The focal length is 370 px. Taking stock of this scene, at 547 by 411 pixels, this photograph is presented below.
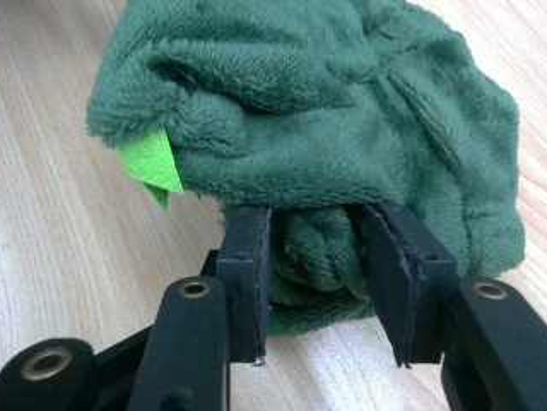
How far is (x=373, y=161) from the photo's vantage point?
3.67 inches

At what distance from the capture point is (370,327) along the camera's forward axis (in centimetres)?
14.0

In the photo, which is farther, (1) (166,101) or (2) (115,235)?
(2) (115,235)

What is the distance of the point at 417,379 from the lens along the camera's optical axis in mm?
134

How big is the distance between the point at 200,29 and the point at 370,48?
5.2 cm

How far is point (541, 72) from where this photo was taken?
211 millimetres

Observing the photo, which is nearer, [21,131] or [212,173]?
[212,173]

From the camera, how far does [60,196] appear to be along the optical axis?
5.83 inches

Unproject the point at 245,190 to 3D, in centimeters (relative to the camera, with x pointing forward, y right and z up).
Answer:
(8.8, -0.7, 0.3)

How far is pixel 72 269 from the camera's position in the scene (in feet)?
0.450

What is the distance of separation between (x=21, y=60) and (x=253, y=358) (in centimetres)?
17.5

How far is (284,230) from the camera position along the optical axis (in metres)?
0.094

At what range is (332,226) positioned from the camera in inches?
3.62

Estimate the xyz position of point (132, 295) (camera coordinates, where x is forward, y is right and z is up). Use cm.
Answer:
(13.6, -5.1, -3.2)

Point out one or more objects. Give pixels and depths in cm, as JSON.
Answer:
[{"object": "cloth", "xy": [310, 95], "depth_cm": 9.3}, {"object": "light green tag", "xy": [151, 161], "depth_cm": 8.7}]

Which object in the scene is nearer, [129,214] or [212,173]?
[212,173]

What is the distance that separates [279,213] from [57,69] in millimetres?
142
